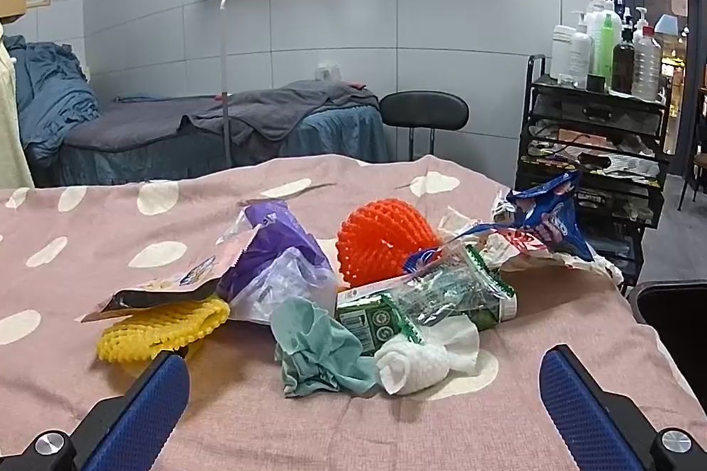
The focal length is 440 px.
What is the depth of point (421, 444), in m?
0.195
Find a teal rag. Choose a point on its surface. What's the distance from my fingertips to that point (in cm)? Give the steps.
Where the fingertips would meet: pixel (365, 341), depth ≈ 13.1 cm
Teal rag: pixel (319, 352), depth ≈ 24.6 cm
Ahead = object depth - fingertip depth = 24.6 - 13.1 = 11.5 cm
Right of the fingertips ≈ -2.7 cm
Down from the fingertips ≈ 3.7 cm
Straight-line distance = sqrt(ahead^2 + right^2 + down^2) = sqrt(11.5^2 + (-2.7)^2 + 3.7^2) = 12.4 cm
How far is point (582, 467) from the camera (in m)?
0.080
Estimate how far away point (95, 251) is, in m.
0.459
